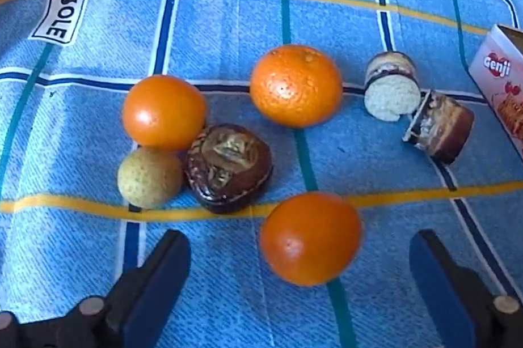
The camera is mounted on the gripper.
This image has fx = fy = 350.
width of the orange, in cm? A rough figure will do. Digits only.
3
Tell me the distance between the blue checked cloth located at x=224, y=6 and the orange located at x=311, y=237. [cm] A rough figure will do. Digits only.
17
Compute the norm of the vector from the dark brown fruit located at x=228, y=166 to the small greenish fruit located at x=149, y=177. [cm] A rough figure will do. Digits only.
3
When you look at this picture and think about how far things are from the camera, which would you say is nearer, the blue checked cloth or the orange?
orange
